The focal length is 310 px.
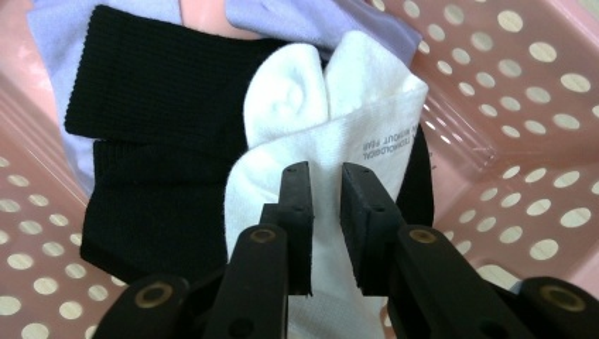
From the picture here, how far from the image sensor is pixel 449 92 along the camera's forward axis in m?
0.158

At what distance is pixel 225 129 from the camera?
14.5 cm

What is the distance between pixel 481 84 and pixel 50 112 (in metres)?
0.233

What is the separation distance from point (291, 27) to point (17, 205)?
0.526ft

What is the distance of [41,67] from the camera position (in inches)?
7.07

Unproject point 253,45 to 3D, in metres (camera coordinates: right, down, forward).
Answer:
(-0.024, -0.066, 0.165)

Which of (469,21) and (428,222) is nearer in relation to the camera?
(469,21)

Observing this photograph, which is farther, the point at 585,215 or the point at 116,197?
the point at 116,197

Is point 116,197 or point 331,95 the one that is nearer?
point 331,95

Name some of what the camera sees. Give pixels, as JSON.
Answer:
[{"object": "white sock", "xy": [339, 134]}]

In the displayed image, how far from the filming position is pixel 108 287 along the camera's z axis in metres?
0.151

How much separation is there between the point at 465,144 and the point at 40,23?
0.787 ft

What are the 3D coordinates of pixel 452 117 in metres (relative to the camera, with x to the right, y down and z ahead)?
(0.083, -0.028, 0.166)

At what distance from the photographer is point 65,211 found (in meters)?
0.169

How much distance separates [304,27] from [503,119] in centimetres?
10.5

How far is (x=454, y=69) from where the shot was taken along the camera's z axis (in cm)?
14.4

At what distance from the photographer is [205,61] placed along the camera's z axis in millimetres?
166

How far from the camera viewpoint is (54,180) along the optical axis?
0.580ft
